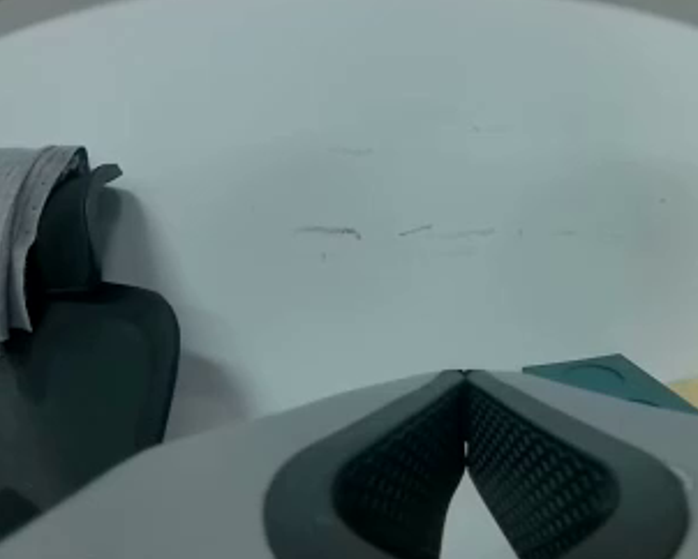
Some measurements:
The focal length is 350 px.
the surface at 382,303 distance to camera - 0.447m
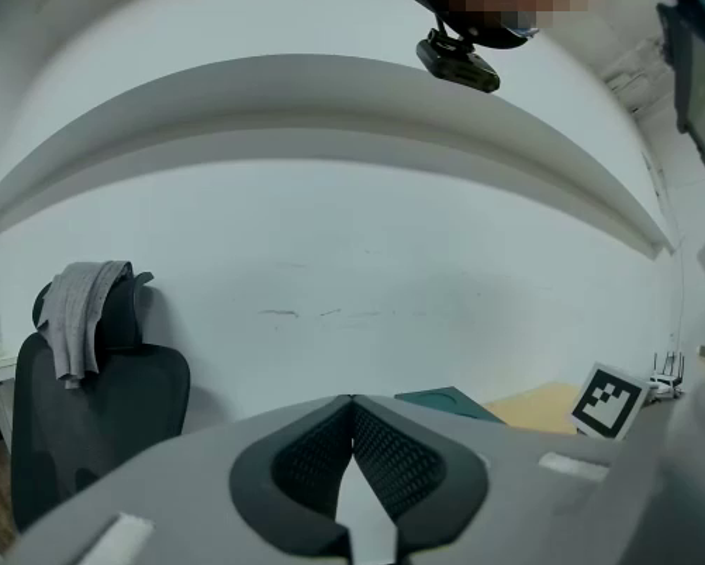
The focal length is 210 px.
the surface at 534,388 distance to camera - 0.480m
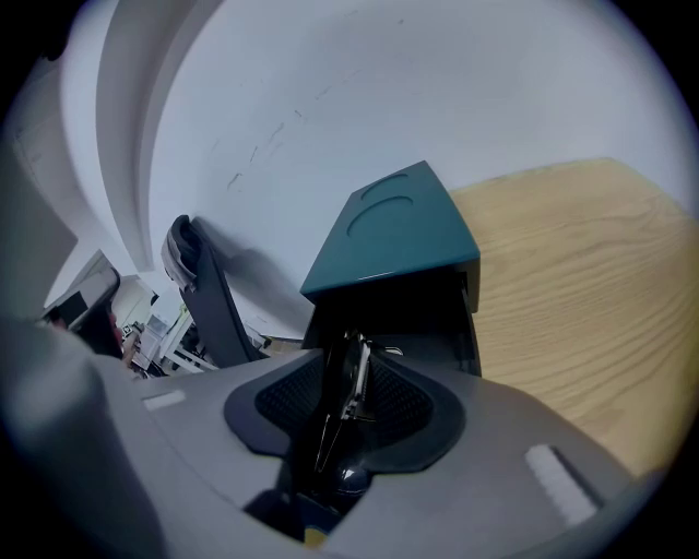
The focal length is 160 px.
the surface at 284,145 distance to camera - 0.261m
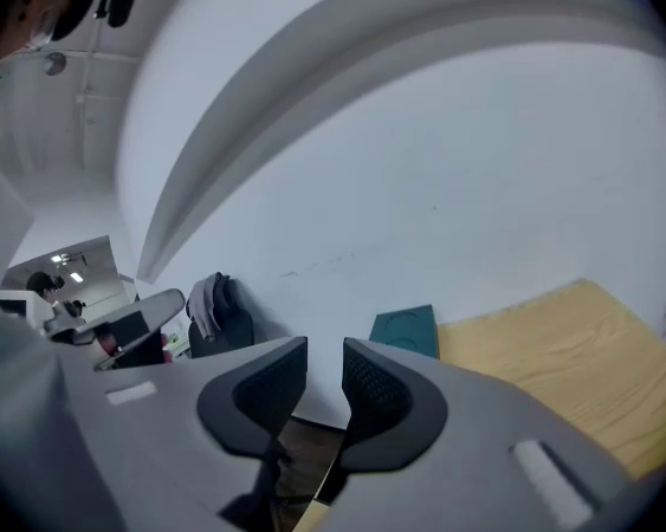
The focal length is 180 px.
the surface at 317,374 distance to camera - 0.717m
